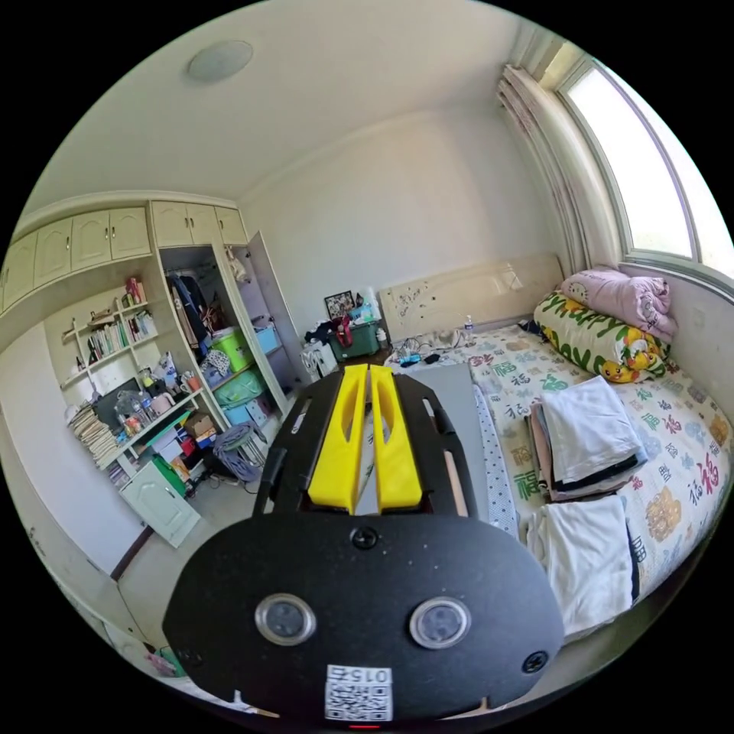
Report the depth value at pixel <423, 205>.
218.3 cm.
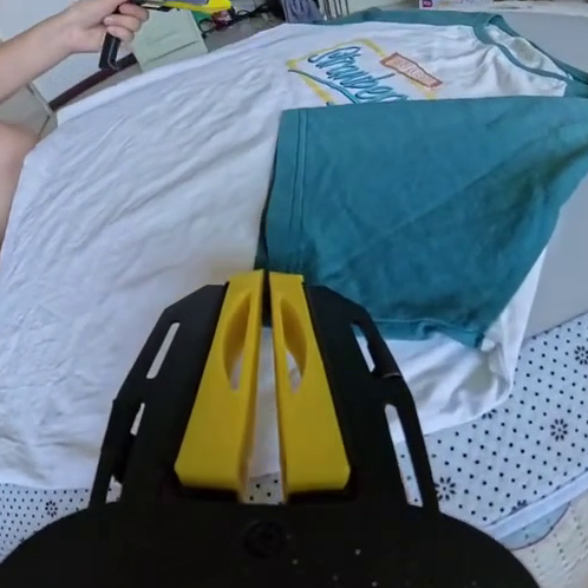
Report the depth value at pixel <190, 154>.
34.1 cm.
